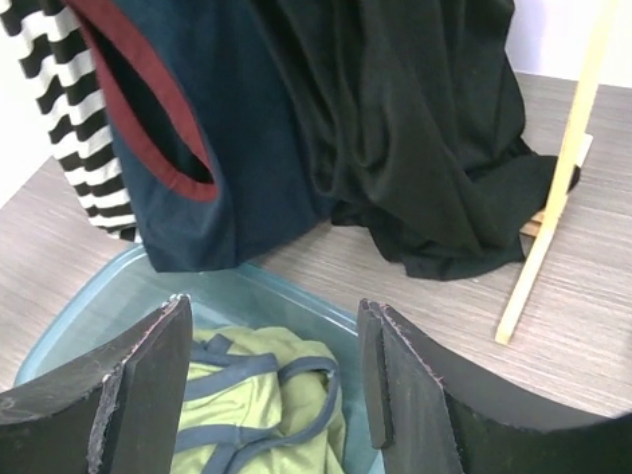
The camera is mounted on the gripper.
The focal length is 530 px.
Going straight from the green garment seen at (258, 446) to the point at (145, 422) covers 0.347m.
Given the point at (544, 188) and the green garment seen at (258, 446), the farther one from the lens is the point at (544, 188).
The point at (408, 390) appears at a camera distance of 0.101m.
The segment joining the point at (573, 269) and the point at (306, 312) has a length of 0.271m.
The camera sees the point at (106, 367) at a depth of 0.091m.
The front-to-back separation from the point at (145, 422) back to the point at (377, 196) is 0.281m.
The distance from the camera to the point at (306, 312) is 0.491m.
